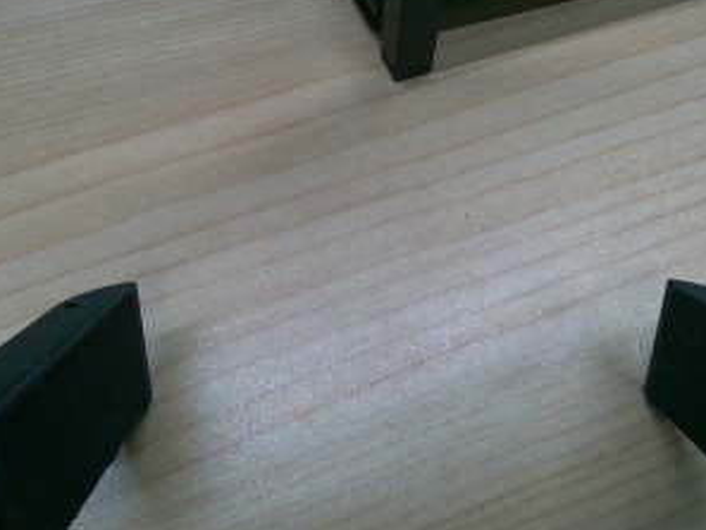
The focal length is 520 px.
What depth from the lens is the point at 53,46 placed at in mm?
115

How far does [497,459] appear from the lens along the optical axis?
0.079 metres

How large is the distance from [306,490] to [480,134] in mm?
74

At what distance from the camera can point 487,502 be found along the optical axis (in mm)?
76

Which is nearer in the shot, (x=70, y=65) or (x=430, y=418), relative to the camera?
(x=430, y=418)

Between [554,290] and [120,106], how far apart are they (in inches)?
3.67

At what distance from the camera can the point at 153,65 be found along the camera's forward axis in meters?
0.112

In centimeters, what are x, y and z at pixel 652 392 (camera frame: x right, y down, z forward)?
(4.7, 2.0, 8.2)

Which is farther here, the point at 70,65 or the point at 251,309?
the point at 70,65

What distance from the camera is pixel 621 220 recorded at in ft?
0.320

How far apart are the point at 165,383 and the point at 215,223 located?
30mm

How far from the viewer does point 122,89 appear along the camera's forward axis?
10.9 centimetres

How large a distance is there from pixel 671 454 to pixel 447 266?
0.148 ft

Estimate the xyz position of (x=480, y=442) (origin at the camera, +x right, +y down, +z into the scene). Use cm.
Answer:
(2.0, 2.7, 8.0)

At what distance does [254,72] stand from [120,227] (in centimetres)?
4.4

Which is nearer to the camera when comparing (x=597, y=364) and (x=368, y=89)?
(x=597, y=364)

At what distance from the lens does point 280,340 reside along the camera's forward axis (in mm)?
86

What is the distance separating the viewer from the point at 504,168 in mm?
102

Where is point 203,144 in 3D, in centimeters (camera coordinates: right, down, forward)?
(-3.0, -2.4, 10.3)

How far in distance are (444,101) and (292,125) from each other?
0.032 meters

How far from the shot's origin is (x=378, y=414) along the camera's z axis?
0.267ft
